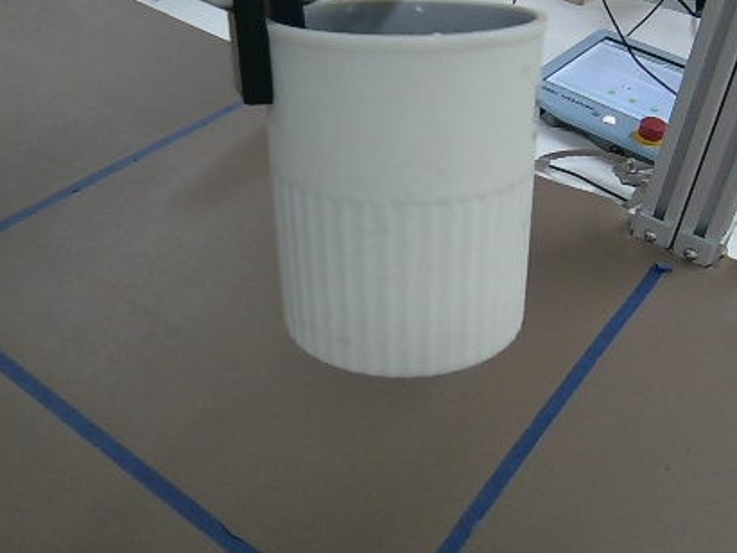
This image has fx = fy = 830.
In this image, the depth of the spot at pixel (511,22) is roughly 29 cm.
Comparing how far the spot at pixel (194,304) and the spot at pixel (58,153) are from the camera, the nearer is the spot at pixel (194,304).
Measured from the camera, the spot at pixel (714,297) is 58 cm away.
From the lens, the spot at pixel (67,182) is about 66 cm away.
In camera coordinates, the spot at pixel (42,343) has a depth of 53 cm.
